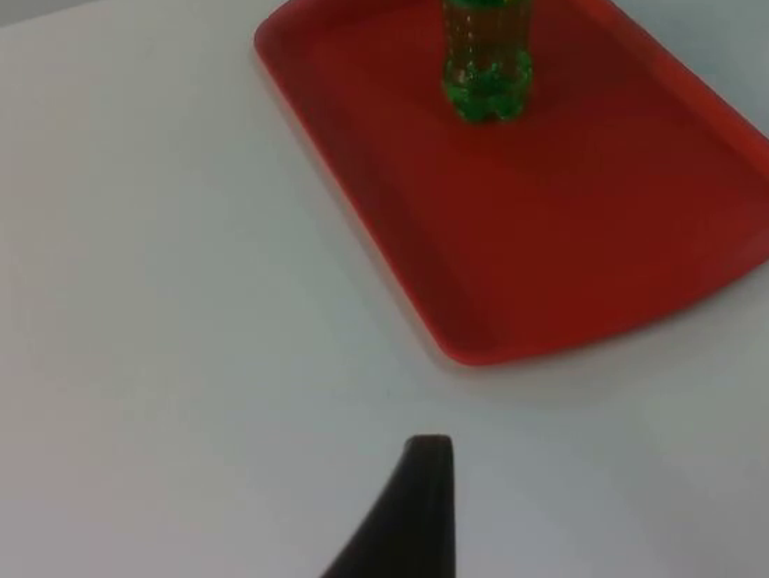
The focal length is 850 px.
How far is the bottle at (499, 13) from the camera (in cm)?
51.8
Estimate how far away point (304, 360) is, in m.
0.47
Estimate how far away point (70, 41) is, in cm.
65.8
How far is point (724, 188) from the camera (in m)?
0.54
